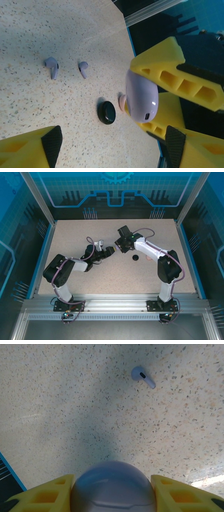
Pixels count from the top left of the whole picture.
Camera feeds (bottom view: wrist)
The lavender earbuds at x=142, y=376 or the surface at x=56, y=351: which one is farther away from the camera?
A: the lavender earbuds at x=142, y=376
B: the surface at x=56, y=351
B
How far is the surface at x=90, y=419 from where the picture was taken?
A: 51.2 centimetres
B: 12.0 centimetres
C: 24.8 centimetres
C
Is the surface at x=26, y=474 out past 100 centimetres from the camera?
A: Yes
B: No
B
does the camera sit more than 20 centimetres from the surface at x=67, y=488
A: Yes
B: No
B
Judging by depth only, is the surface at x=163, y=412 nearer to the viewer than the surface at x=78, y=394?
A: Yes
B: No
A
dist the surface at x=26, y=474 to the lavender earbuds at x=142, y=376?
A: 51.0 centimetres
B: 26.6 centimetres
A
